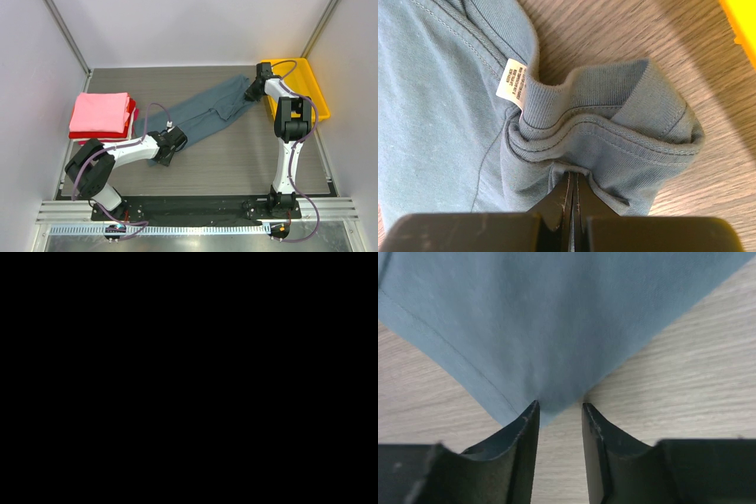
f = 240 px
Query: Sideways, where's the white care label located at 511,79 compared to the fingertips? Reply in plain English.
Result: Close to 3.3 cm to the left.
Query: How far to the left or right of where the gripper is pointing is the collar located at 583,92? Reply in plain English.
Result: For the collar located at 583,92: 0.6 cm to the right.
